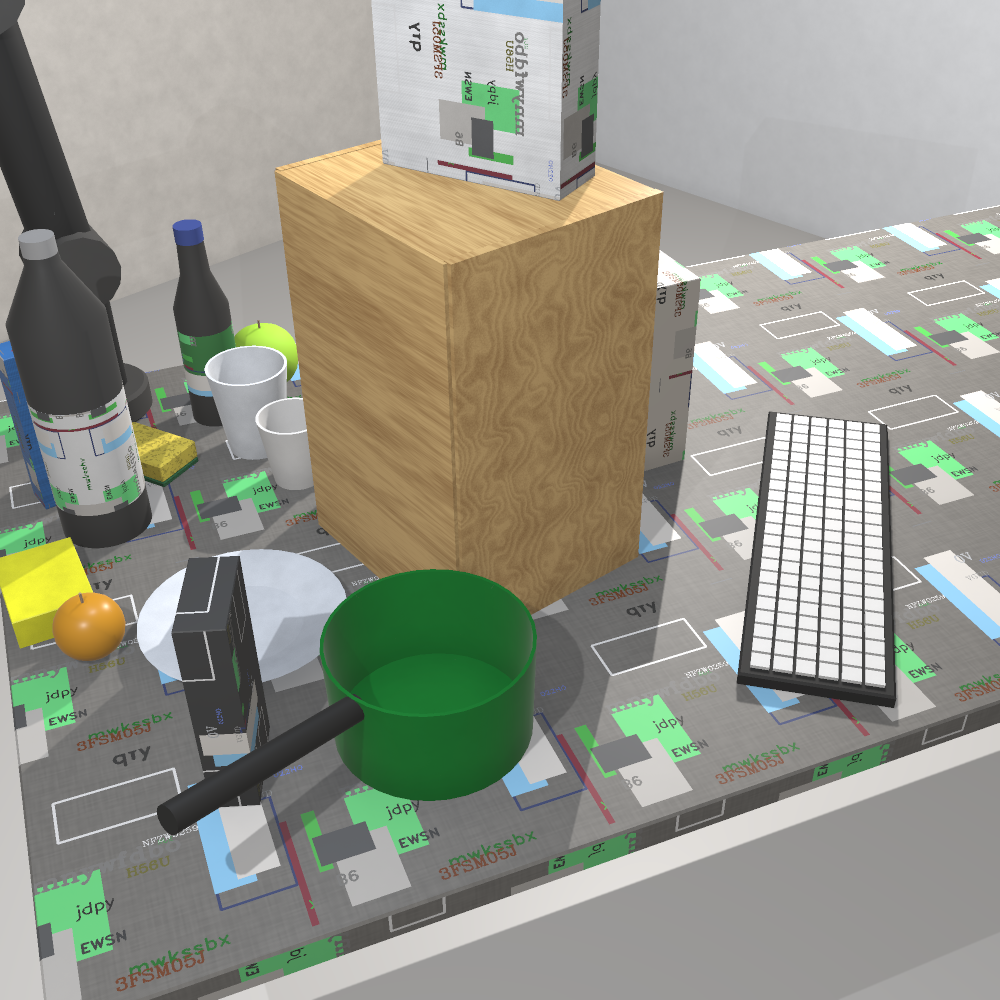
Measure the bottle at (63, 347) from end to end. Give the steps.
Actual span ≈ 31.6 cm
Edges: (34, 230), (112, 545)
Span in the image = √((112 - 34)² + (545 - 230)²) = 325 px
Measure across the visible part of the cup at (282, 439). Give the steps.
Actual span ≈ 9.6 cm
Edges: (278, 400), (289, 489)
Span in the image = √((289 - 278)² + (489 - 400)²) = 90 px
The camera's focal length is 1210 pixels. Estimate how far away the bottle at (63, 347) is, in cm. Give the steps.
Depth = focal length · actual span / span in the image = 1210 · 31.6 / 325 = 117.6 cm
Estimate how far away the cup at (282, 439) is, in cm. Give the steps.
Depth = focal length · actual span / span in the image = 1210 · 9.6 / 90 = 129.1 cm
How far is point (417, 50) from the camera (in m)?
0.947
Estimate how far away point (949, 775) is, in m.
2.137
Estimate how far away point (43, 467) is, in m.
1.230
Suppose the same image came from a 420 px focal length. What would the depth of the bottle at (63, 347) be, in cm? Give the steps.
Depth = focal length · actual span / span in the image = 420 · 31.6 / 325 = 40.8 cm
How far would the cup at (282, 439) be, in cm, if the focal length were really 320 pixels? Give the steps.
Depth = focal length · actual span / span in the image = 320 · 9.6 / 90 = 34.1 cm
